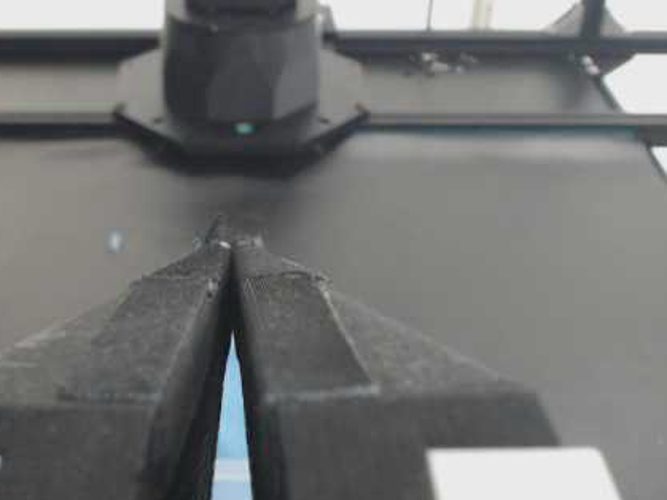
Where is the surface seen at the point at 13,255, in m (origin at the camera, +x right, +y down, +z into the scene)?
(-0.213, 0.004, 0.663)

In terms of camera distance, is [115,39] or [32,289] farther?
[115,39]

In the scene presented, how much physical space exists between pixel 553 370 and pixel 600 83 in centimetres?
44.5

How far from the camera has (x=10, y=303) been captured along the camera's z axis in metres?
0.618

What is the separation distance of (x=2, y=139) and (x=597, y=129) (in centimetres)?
49.6

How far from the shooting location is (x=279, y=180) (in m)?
0.769

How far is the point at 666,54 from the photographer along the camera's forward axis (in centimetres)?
102.7

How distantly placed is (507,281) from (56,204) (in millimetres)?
322

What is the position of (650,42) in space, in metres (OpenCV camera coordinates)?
(0.312, -0.205, 1.020)

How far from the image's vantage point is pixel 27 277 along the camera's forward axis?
643mm

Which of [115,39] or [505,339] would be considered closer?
[505,339]

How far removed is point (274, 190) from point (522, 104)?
278mm

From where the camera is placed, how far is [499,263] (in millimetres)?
685

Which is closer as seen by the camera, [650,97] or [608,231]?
[608,231]

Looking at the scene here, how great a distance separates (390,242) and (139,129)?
241 millimetres

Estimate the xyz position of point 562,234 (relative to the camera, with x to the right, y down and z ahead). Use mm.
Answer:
(159, -11, 722)

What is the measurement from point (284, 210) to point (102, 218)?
130 mm

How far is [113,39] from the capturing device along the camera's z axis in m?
0.970

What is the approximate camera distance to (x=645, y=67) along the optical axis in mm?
1052

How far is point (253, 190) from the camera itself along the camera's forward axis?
75.5 centimetres

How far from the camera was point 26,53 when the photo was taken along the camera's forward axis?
964 mm
